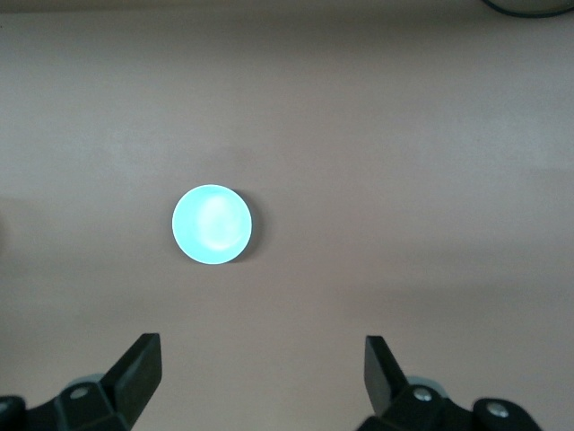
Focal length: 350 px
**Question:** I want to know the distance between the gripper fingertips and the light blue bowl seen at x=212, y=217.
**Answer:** Approximately 16.0 inches.

